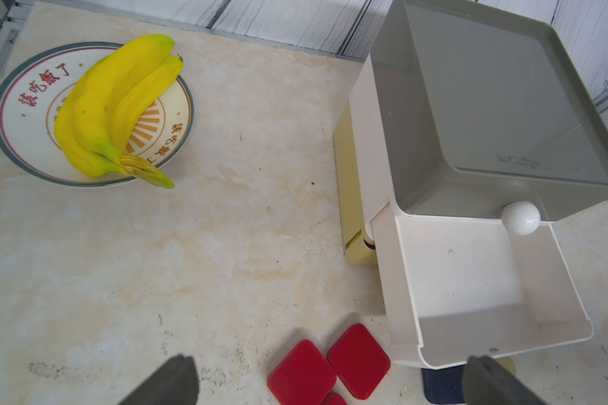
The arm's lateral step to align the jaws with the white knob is 0.17 m right.
